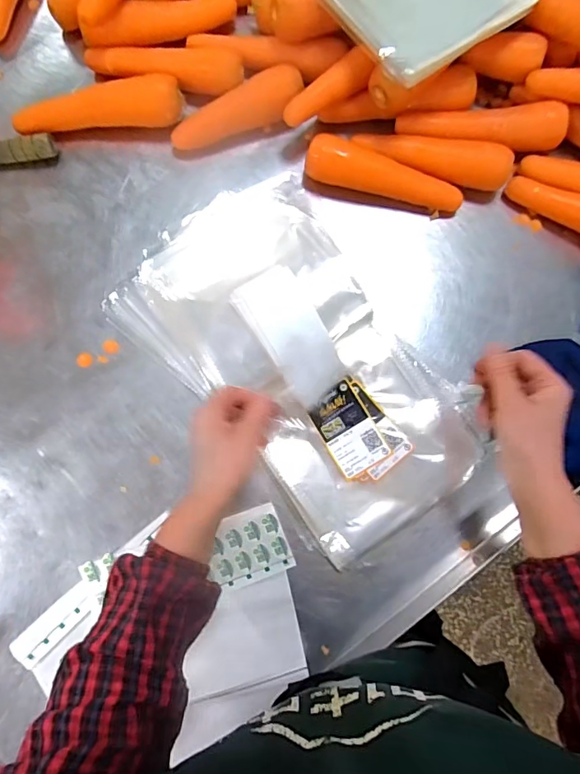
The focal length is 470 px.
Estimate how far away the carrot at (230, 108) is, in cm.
56.7
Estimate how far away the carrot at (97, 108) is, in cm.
56.0
